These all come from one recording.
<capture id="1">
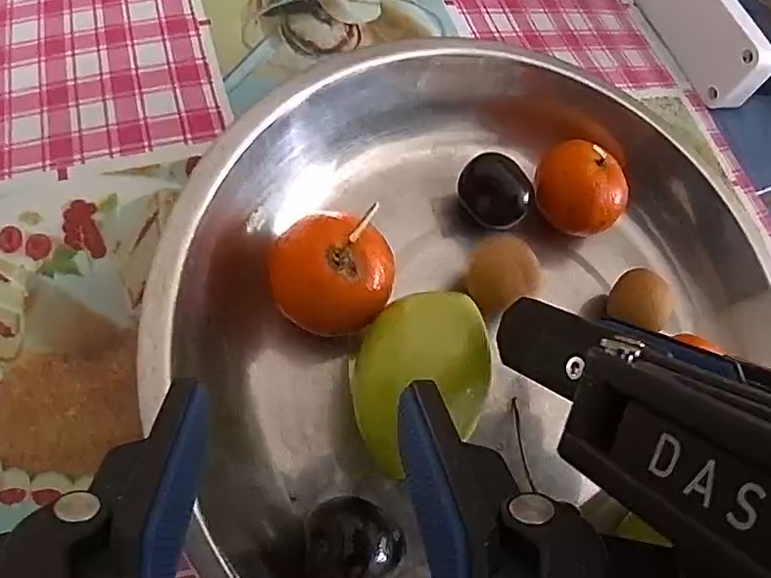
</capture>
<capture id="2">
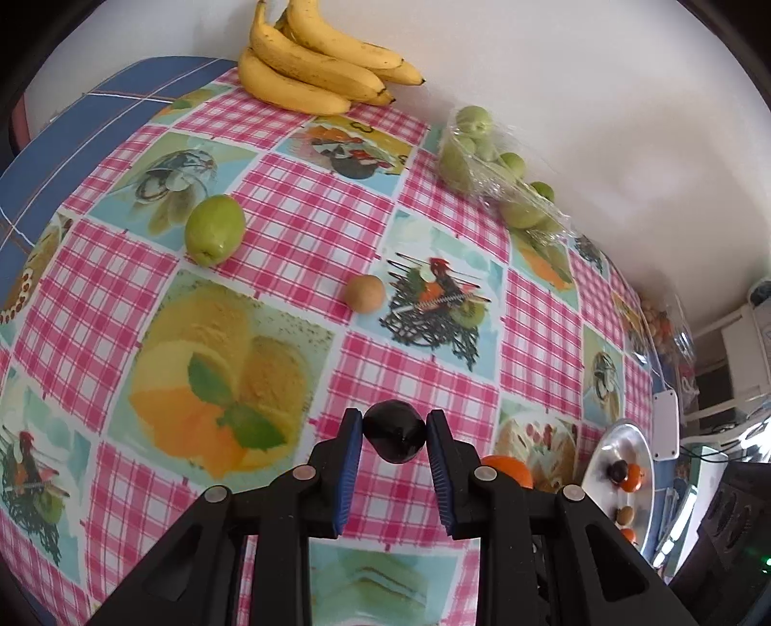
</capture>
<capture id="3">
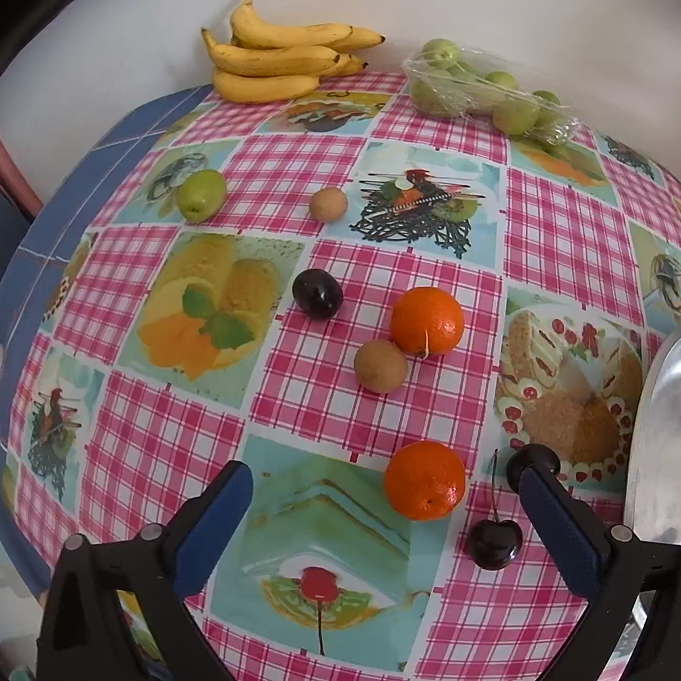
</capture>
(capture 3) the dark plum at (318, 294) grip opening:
2.9 cm
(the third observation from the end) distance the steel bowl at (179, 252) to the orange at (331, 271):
4.1 cm
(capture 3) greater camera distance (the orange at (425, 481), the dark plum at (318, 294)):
the dark plum
